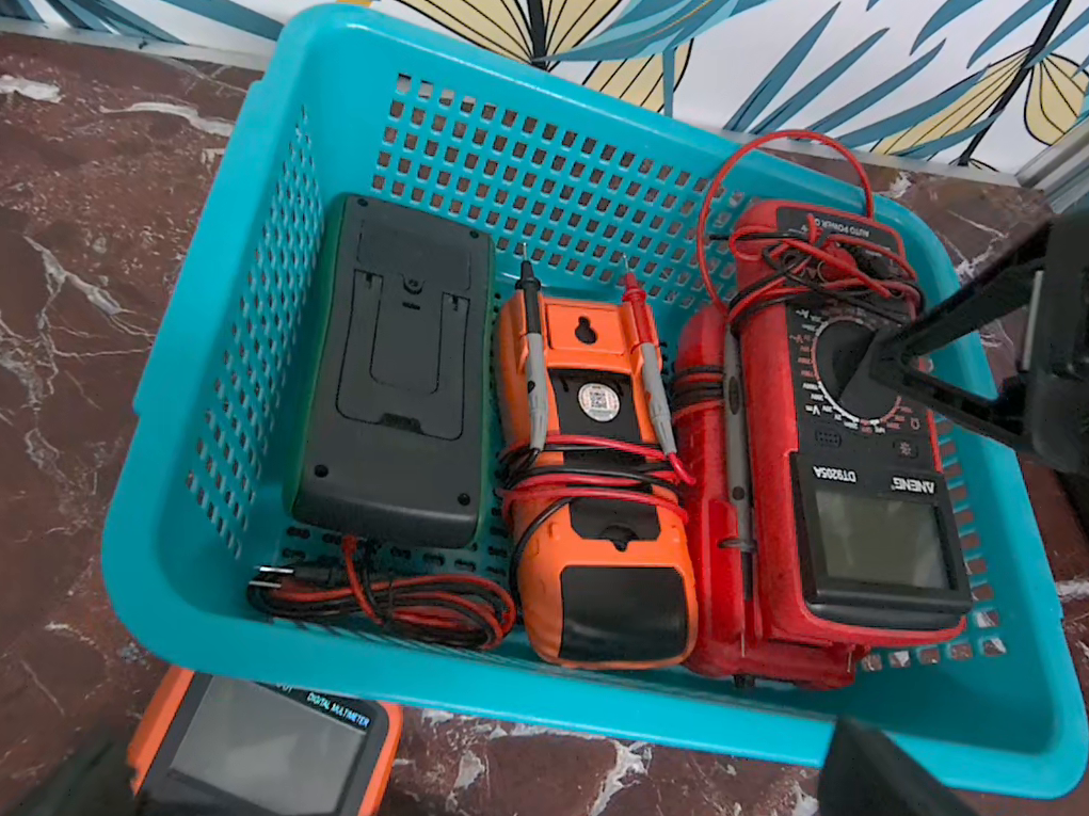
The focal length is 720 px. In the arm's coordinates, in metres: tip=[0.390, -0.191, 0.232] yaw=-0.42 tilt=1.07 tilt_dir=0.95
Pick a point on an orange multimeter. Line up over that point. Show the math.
Orange multimeter: pixel (268, 750)
Where the gripper would land: (295, 807)
Error right in the image ≈ -0.011 m
Error up in the image ≈ 0.015 m
Image right, in the arm's axes = (cos(yaw), sin(yaw)) = (cos(-0.42), sin(-0.42)) = (0.913, -0.408)
Image up, in the arm's axes = (-sin(yaw), cos(yaw)) = (0.408, 0.913)
Move = error right * image right + error up * image up = -0.011 * (0.913, -0.408) + 0.015 * (0.408, 0.913) = (-0.004, 0.018) m
Goal = tip + move = (0.390, -0.191) + (-0.004, 0.018) = (0.386, -0.173) m
Distance to move = sqrt((-0.004)^2 + 0.018^2) = 0.018 m
Lined up before the move (within 0.02 m)? 0.018 < 0.02, so yes
